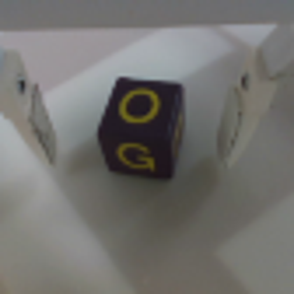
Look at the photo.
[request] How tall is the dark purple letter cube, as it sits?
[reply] 3.6 cm
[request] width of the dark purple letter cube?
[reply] 3.6 cm
